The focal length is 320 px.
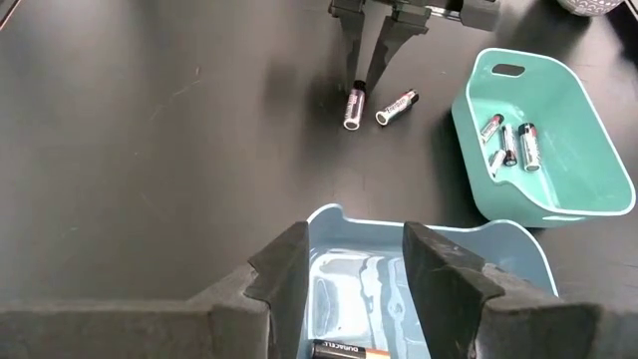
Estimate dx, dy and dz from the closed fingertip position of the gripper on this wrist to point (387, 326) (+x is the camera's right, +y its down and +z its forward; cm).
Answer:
(3.2, 7.8, 10.3)

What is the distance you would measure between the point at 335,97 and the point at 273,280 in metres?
0.266

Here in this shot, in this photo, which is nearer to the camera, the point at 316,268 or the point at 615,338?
the point at 615,338

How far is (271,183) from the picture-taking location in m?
0.254

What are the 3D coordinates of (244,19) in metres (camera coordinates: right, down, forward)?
(-0.082, -0.171, 0.340)

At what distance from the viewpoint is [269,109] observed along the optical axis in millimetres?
289

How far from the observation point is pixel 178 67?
0.294m

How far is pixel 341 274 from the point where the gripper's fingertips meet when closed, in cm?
12.4

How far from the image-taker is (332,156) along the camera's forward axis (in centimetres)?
27.7

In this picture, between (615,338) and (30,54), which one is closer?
(615,338)

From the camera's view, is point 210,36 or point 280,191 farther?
point 210,36

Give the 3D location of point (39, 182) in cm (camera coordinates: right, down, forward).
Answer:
(-19.9, 0.1, 22.4)

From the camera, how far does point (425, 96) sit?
1.097 ft

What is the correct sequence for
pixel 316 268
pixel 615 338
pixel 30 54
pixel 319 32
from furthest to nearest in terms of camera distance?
1. pixel 319 32
2. pixel 30 54
3. pixel 316 268
4. pixel 615 338

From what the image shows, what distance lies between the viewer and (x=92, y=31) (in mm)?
297

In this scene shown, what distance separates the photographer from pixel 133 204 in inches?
8.95

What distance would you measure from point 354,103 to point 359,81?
0.029m

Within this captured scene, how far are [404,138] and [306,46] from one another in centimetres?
14.2

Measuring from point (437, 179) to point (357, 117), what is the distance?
0.090 metres

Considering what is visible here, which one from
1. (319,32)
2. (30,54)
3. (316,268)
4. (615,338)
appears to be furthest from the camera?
(319,32)

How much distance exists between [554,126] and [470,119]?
0.304 ft

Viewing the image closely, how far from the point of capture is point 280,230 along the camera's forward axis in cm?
23.7

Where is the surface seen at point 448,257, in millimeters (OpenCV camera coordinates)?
(29, 18, 76)

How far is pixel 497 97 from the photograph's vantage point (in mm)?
334

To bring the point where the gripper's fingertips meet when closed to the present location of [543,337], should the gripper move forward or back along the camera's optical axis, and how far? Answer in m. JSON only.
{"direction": "back", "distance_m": 0.064}

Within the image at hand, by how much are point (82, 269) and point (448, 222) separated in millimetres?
264

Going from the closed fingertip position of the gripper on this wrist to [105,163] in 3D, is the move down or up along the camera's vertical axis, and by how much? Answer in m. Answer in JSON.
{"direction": "up", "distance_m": 0.032}
